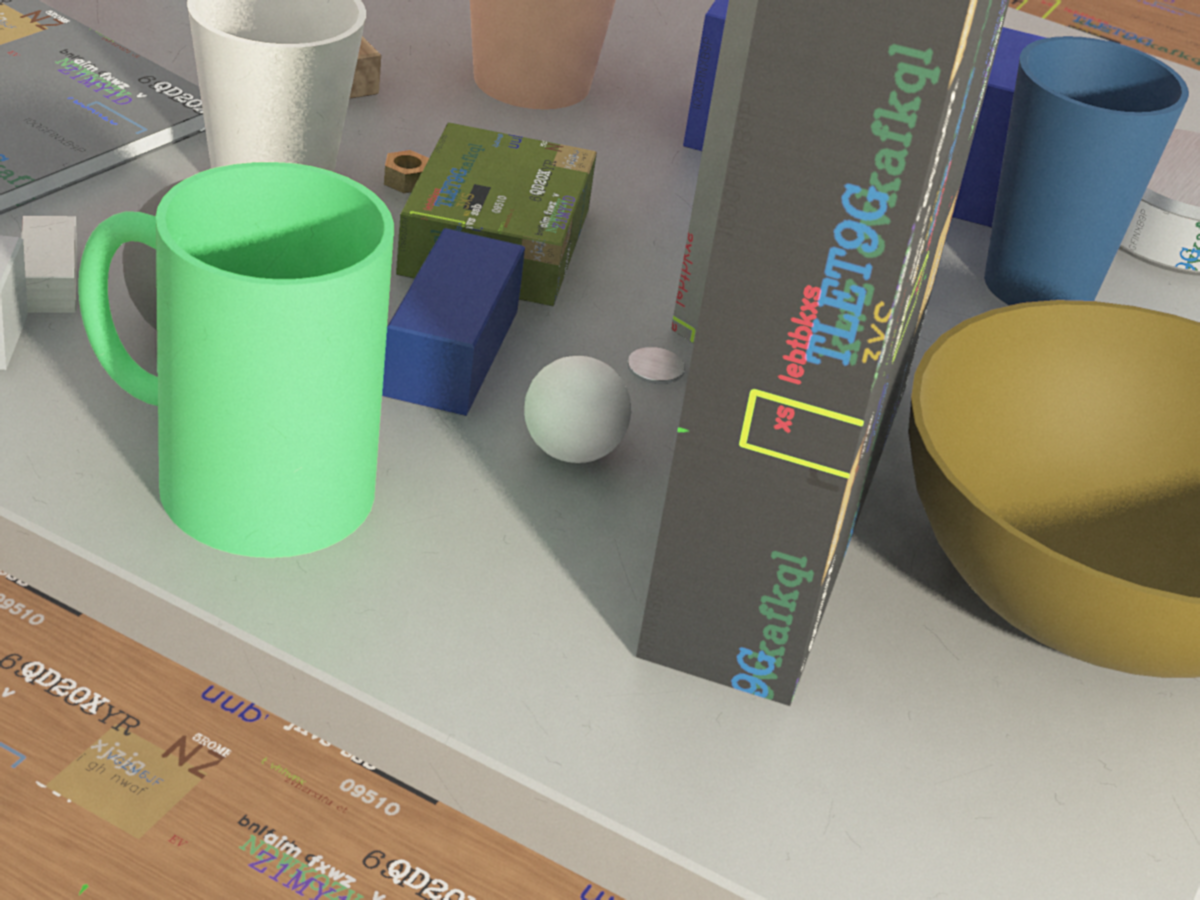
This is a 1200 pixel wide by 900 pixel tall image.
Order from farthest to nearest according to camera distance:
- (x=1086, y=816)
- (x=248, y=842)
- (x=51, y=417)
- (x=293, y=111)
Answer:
(x=248, y=842)
(x=293, y=111)
(x=51, y=417)
(x=1086, y=816)

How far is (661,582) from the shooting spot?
25.23 inches

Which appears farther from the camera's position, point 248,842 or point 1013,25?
point 248,842

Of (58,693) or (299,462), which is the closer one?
(299,462)

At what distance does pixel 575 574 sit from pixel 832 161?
0.210 metres

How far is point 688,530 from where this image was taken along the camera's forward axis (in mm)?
625

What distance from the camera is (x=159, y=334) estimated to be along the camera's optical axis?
0.654m

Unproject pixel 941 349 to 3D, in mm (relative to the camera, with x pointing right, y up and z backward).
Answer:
(123, 36, -711)

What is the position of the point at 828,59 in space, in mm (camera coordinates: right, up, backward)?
(60, 103, -523)

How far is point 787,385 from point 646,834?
0.470ft

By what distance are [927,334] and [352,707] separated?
33.1cm

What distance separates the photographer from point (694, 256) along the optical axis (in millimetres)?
798

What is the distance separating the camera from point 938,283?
2.891ft

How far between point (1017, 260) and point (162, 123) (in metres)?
0.384

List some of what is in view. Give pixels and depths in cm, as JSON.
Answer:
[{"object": "ball", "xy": [577, 409], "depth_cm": 71.7}, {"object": "cup", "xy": [275, 80], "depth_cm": 81.1}]

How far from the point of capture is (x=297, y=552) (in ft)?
2.239

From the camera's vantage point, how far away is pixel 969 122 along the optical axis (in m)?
0.680

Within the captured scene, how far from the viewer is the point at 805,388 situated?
0.582m
